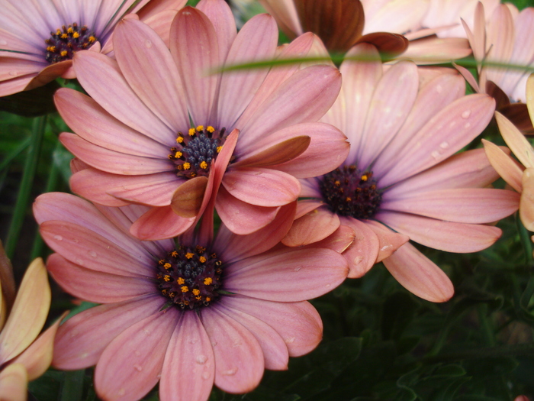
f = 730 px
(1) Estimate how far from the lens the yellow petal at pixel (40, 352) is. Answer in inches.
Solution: ~5.2 in
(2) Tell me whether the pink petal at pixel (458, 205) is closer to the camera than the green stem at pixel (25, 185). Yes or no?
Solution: yes
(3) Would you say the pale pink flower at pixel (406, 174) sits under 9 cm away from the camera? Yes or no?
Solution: no
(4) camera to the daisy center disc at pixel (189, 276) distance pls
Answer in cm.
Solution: ~17.3 cm
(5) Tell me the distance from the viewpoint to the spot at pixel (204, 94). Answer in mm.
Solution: ~174 mm
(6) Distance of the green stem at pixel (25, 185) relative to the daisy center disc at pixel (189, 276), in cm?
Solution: ~5.7 cm
